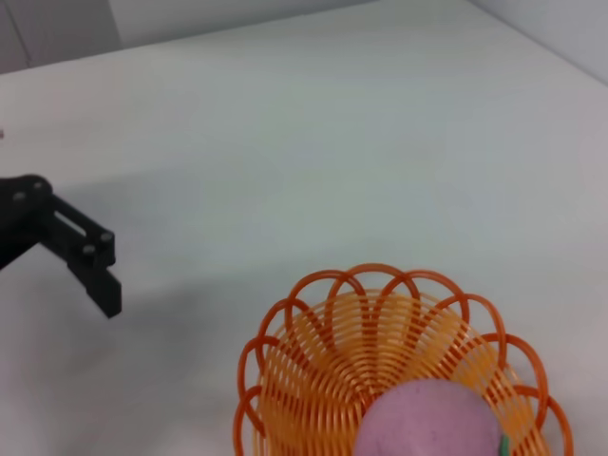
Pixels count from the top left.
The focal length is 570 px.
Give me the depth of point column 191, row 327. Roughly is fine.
Roughly 32 centimeters
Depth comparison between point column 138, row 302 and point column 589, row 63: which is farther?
Point column 589, row 63
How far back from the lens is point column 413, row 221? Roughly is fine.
Roughly 38 centimeters
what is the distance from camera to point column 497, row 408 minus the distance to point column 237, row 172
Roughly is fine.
Roughly -20 centimeters
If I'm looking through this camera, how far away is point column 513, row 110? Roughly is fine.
Roughly 47 centimeters
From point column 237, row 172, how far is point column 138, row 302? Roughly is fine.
Roughly 14 centimeters
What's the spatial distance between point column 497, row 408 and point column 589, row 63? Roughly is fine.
Roughly 38 centimeters
